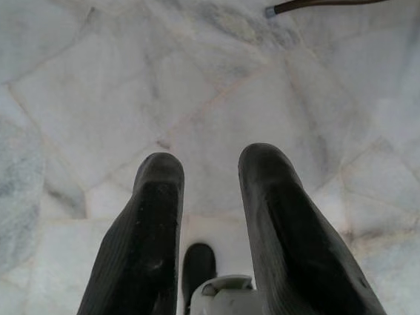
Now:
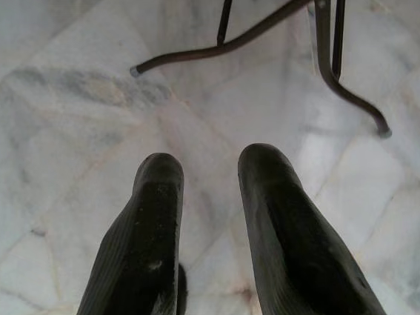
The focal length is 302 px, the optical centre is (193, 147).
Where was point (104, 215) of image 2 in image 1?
[225, 140]
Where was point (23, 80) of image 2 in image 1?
[159, 3]
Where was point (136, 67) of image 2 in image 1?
[273, 7]
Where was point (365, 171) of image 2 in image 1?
out of view
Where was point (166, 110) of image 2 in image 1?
[293, 54]
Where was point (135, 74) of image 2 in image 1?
[271, 14]
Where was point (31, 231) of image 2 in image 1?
[157, 142]
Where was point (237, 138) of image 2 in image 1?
[358, 93]
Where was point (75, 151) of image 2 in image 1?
[204, 77]
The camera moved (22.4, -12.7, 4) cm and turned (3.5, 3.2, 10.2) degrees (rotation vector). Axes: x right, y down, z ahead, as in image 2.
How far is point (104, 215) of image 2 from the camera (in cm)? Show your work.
Same point in image 1: (225, 140)
Lens distortion: small
With the camera's turn undone = (225, 140) rotated by (-3.5, -3.2, -10.2) degrees = (208, 154)
Disparity in x = 208 - 104 = 104 px
Pixels from centre = 208 - 193 = 15 px
Depth = (focal length · move right - pixels from centre · move ahead) / disparity = (302 · 22.4 - 15 · 4) / 104 = (6764.8 - 60) / 104 = 6704.8 / 104 = 64.5 cm
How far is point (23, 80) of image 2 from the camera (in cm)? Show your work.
Same point in image 1: (159, 3)
Lens distortion: small
With the camera's turn undone = (159, 3) rotated by (-3.5, -3.2, -10.2) degrees = (120, 33)
Disparity in x = 120 - 23 = 97 px
Pixels from centre = 120 - 193 = -73 px
Depth = (focal length · move right - pixels from centre · move ahead) / disparity = (302 · 22.4 - (-73) · 4) / 97 = (6764.8 - (-292)) / 97 = 7056.8 / 97 = 72.8 cm
